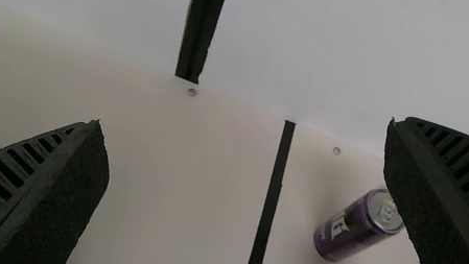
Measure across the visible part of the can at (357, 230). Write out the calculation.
Real span ≈ 5.3 cm
Endpoints: (346, 207), (366, 247)
Apparent span = √((366 - 346)² + (247 - 207)²) = 45 px
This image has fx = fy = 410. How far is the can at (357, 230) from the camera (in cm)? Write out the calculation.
Distance from the camera = focal length · real span / apparent span = 410 · 5.3 / 45 = 48.3 cm
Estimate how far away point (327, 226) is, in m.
0.56
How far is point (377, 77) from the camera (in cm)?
56.3
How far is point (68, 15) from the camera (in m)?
0.61
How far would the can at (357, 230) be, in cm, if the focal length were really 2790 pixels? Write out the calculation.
Distance from the camera = focal length · real span / apparent span = 2790 · 5.3 / 45 = 328.6 cm
